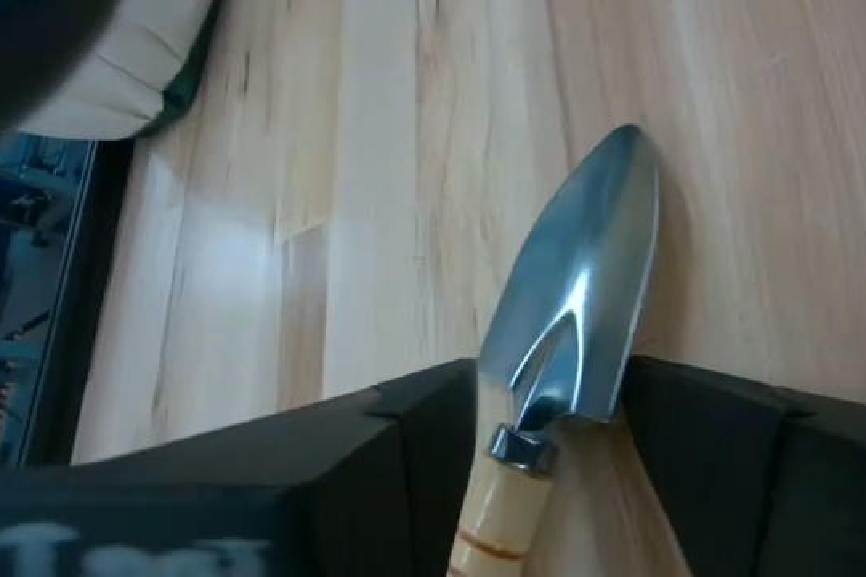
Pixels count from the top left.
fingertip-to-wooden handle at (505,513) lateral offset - 0.01m to the left
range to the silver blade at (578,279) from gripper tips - 0.02m
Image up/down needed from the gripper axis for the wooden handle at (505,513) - down
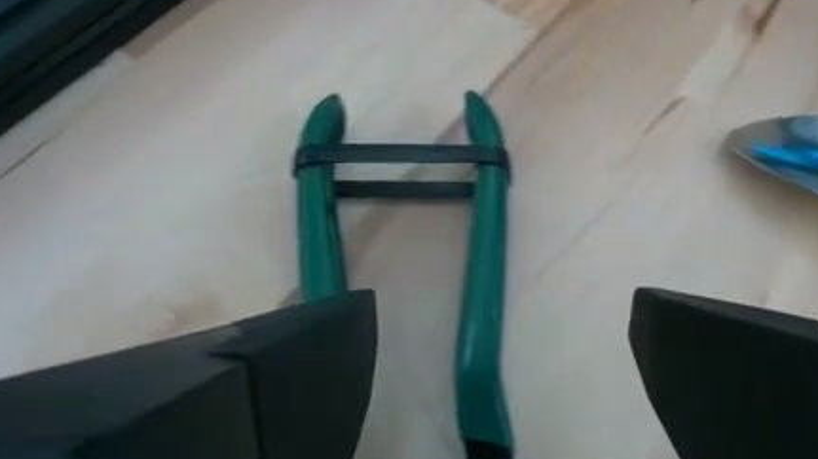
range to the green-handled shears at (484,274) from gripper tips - 0.03m
